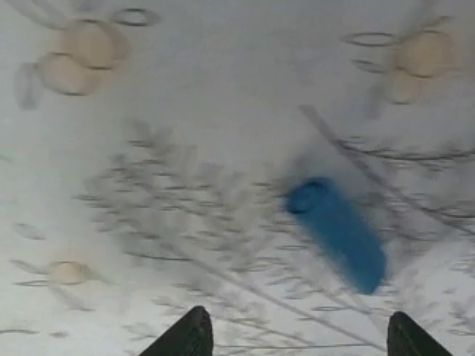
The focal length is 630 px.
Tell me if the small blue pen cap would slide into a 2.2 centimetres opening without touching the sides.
yes

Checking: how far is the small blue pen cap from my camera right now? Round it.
~13 centimetres

